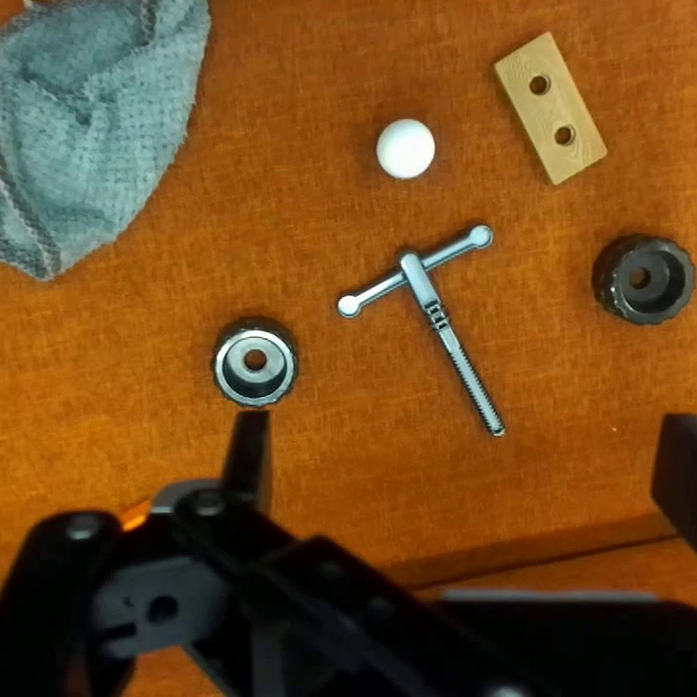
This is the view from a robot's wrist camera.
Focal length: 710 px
Going by the photo, to move the grey cloth at (x=91, y=61) to where the wooden block at (x=534, y=75) is, would you go right or left?
right
How should the white ball at (x=406, y=141) be displaced, using the camera's left/right, up/down and forward/back directions, so that it sits where the grey cloth at (x=91, y=61) is? (in millimetres) Positive means right and up and forward.
(-193, +48, -4)
Is the white ball too wide for fingers limited to a 71 millimetres opening?
No
Is the wooden block at (x=534, y=75) wider than 80 millimetres in width?
No
